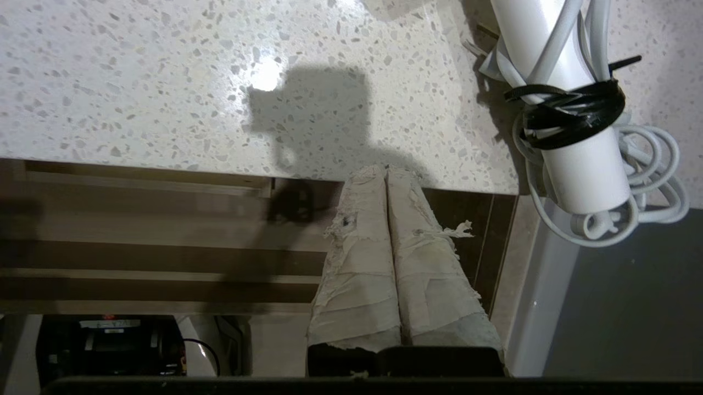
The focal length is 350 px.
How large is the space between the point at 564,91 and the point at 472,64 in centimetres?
6.8

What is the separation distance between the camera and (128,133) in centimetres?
19.8

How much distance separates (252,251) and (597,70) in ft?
2.390

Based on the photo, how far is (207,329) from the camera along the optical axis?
0.865m

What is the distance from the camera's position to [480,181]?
0.252m

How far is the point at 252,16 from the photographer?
0.645 ft

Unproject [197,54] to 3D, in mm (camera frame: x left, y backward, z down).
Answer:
(86, -195, -82)

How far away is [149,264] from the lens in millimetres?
697

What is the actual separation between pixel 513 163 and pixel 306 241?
2.012 feet

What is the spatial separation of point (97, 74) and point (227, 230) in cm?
61.7

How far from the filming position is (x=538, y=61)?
0.179 meters

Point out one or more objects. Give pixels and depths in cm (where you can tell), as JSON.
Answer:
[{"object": "white handle", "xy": [588, 173], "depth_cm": 19.4}, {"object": "black tie", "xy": [568, 107]}]

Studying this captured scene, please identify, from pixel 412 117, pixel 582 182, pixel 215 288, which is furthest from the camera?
pixel 215 288

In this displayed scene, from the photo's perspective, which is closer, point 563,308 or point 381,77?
point 381,77

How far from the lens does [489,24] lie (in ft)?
0.735

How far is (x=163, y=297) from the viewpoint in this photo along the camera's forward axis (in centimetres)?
62.3

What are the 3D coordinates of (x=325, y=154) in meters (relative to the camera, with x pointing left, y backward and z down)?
(0.017, -0.227, -0.029)

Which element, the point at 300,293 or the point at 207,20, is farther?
the point at 300,293
